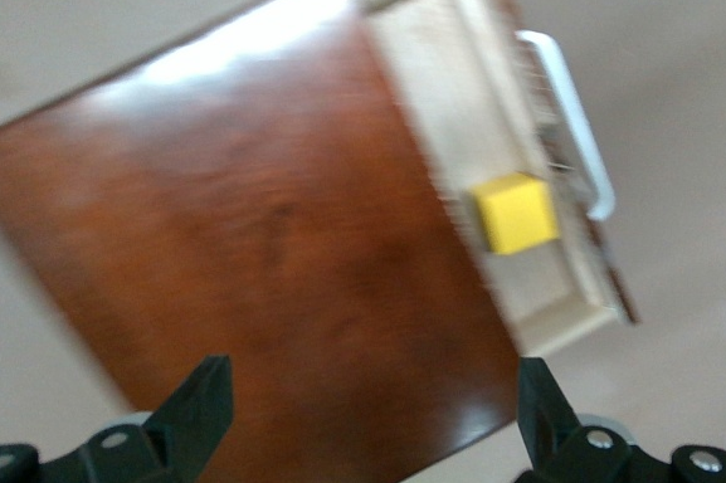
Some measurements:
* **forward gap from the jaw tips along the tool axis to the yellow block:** 352 millimeters
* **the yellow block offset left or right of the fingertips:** 125 millimeters to the right
